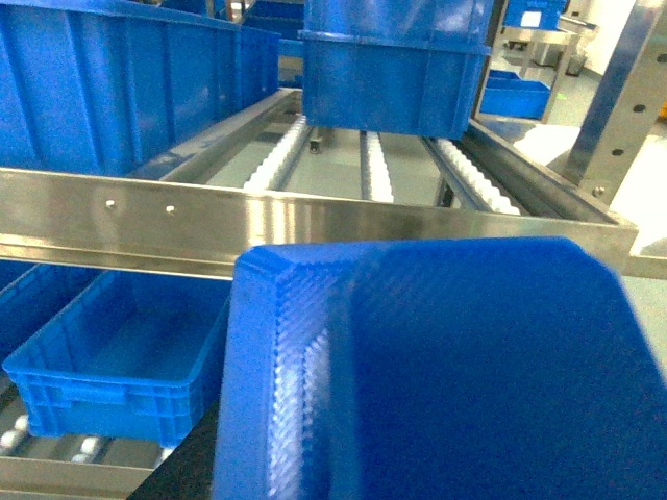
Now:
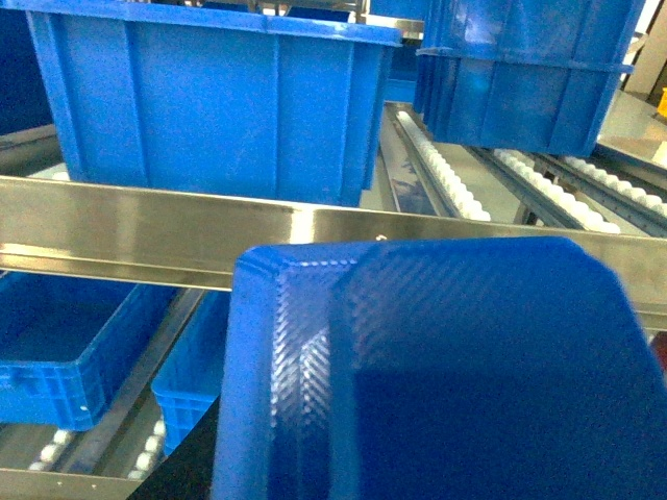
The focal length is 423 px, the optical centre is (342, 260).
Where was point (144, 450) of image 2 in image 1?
[12, 428]
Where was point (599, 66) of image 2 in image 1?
[456, 47]
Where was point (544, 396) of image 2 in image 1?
on the gripper
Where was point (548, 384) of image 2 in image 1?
on the gripper
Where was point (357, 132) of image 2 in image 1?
[95, 104]
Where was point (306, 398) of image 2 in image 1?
moved
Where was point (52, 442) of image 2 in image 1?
out of view
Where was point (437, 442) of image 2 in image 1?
on the gripper
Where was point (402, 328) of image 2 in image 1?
on the gripper
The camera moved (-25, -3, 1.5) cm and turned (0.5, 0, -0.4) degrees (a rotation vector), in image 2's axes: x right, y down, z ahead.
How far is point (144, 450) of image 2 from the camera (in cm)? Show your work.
Match in image 1: (12, 428)
Lens distortion: small
Without the rotation = (12, 428) rotated by (-0.5, 0, 0.4) degrees = (10, 430)
Parallax in x = 10 - 144 = -134 px
Pixels from centre = 10 - 342 = -332 px
Depth = (focal length * move right - pixels from centre * move ahead) / parallax = (423 * (-25) - (-332) * 1.5) / (-134) = (-10575 - (-498)) / (-134) = -10077 / (-134) = 75.2 cm
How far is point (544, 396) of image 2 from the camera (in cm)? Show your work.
Match in image 1: it moves with the camera, so can't triangulate
Depth by eye ≈ 5.6 cm
